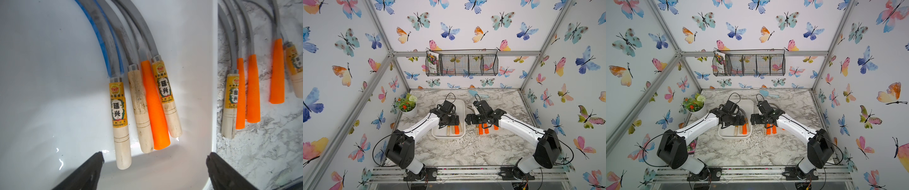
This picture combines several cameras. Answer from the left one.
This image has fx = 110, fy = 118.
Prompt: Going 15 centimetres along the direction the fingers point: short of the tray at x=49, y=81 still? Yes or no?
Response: no

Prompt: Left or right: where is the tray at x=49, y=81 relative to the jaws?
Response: Left.

